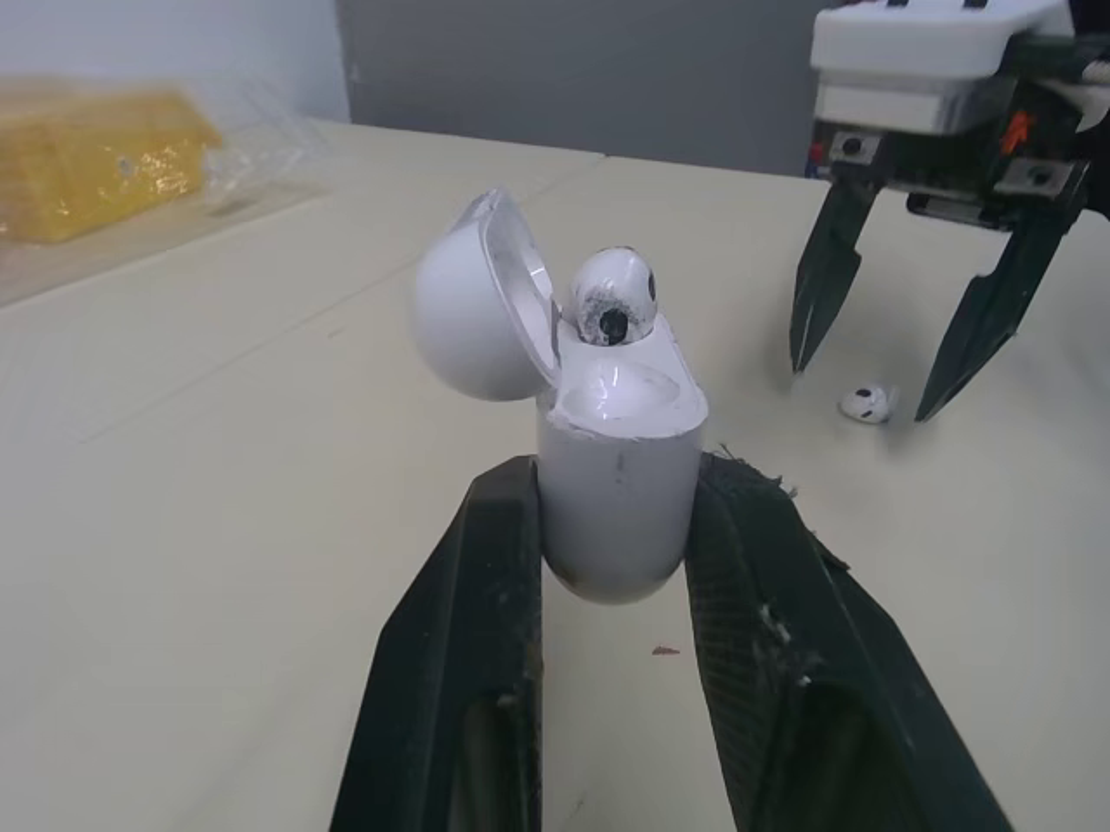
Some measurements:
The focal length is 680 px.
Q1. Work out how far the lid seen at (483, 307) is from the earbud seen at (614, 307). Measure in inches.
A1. 0.7 inches

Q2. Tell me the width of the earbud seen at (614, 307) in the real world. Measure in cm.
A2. I'd put it at 1.0 centimetres.

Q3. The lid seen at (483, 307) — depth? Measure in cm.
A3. Roughly 7.3 centimetres.

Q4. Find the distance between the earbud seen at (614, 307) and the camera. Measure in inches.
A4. 3.2 inches or so.

